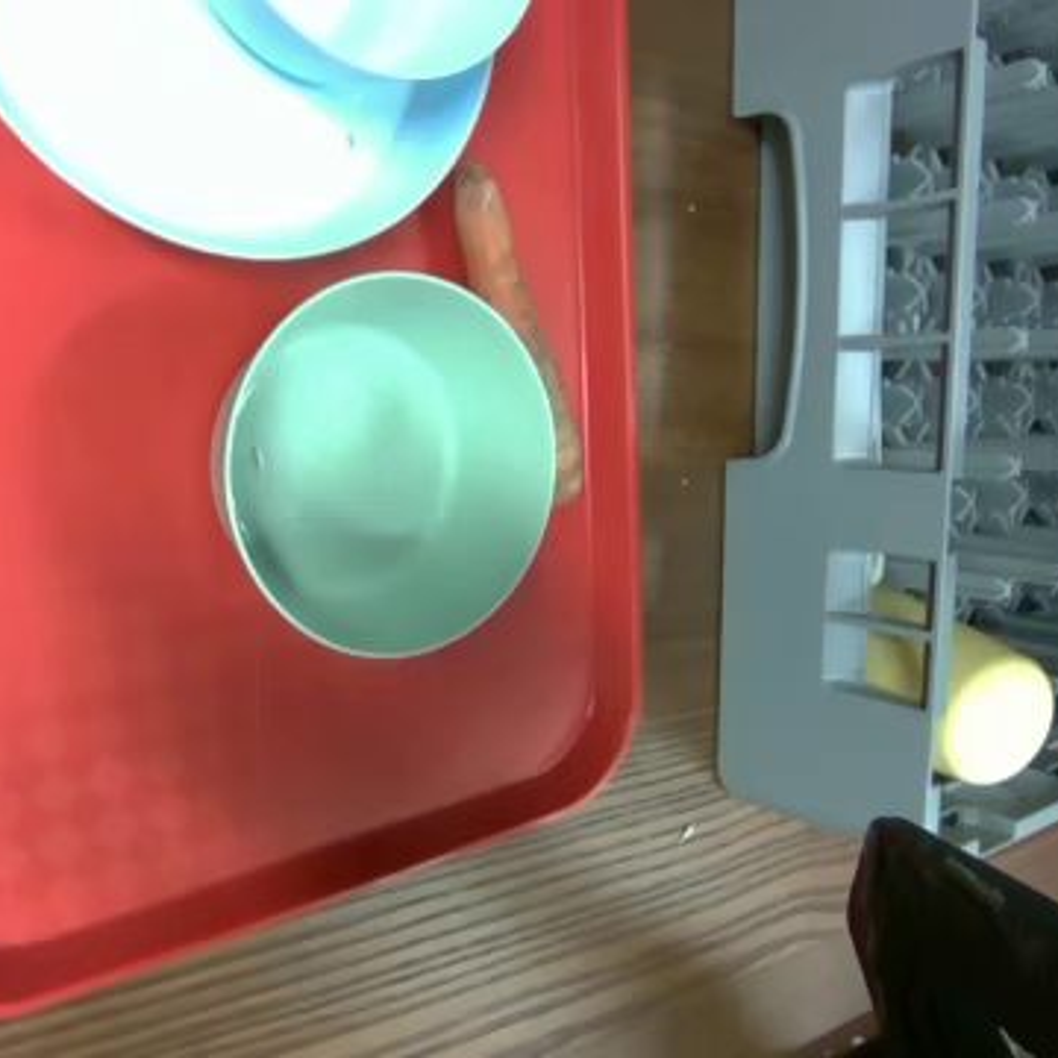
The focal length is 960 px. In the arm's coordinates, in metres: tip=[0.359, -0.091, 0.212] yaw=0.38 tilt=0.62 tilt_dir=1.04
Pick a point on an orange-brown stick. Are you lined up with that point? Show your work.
Orange-brown stick: pixel (486, 230)
Where the gripper would land if it went straight down: (35, 579)
Gap right in the picture ≈ 0.153 m
Gap up in the picture ≈ 0.118 m
Picture right, in the arm's axes = (cos(yaw), sin(yaw)) = (cos(0.38), sin(0.38)) = (0.929, 0.371)
Picture up, in the arm's axes = (-sin(yaw), cos(yaw)) = (-0.371, 0.929)
Move = gap right · picture right + gap up · picture up = 0.153 · (0.929, 0.371) + 0.118 · (-0.371, 0.929) = (0.098, 0.166) m
New position = tip + move = (0.359, -0.091) + (0.098, 0.166) = (0.457, 0.075) m
Distance to move = √(0.098² + 0.166²) = 0.193 m
Lined up (within 0.02 m)? 0.193 ≥ 0.02, so no
